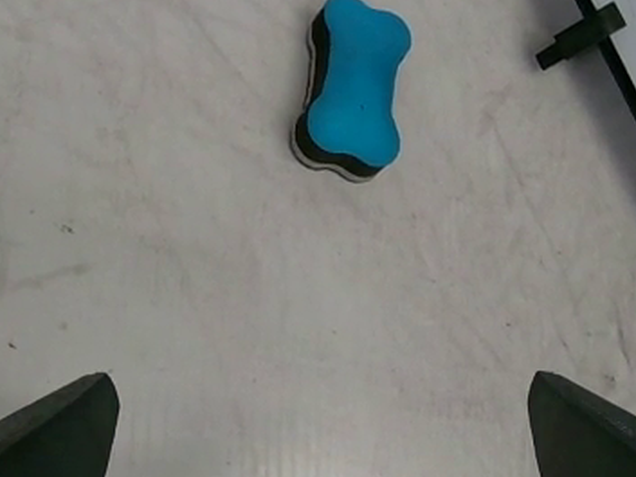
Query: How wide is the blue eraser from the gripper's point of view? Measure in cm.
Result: 3.5 cm.
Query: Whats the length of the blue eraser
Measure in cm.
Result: 7.1 cm.
